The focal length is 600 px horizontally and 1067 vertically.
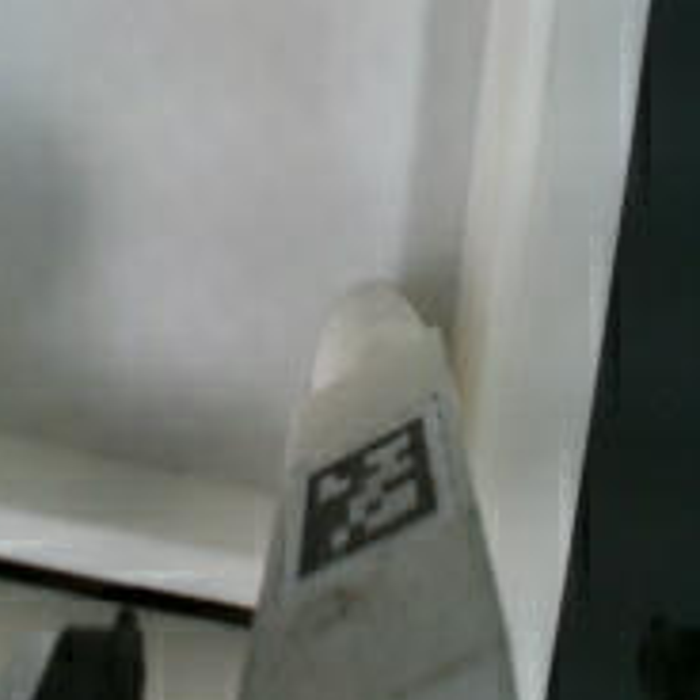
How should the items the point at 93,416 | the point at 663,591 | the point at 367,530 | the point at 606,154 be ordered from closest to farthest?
the point at 367,530 < the point at 606,154 < the point at 93,416 < the point at 663,591

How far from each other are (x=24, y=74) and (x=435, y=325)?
0.104 m

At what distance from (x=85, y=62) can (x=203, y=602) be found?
0.263 feet

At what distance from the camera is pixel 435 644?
60mm

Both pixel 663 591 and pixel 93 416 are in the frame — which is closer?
pixel 93 416

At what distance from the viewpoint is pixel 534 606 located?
14.3 centimetres

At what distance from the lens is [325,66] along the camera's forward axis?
0.146m

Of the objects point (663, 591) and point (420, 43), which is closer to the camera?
point (420, 43)

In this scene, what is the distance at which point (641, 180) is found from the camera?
15.8 centimetres

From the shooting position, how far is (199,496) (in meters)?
0.149

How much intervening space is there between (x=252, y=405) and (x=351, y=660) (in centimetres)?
9.5

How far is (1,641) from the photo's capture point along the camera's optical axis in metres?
0.139

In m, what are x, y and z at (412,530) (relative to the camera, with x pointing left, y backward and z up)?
(-0.008, -0.074, -0.012)

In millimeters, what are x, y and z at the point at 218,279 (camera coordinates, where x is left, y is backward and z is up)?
(33, -149, 10)

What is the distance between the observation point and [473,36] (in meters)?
0.148

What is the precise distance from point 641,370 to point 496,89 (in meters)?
0.065

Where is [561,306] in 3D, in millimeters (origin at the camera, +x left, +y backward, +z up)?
(-47, -133, 5)

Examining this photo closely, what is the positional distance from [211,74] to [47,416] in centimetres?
6.2

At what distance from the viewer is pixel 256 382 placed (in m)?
0.153

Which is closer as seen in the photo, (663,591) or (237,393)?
(237,393)

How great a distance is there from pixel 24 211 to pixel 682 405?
0.174 meters

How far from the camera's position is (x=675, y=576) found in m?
0.175

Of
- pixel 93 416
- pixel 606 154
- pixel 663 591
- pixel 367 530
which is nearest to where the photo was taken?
pixel 367 530
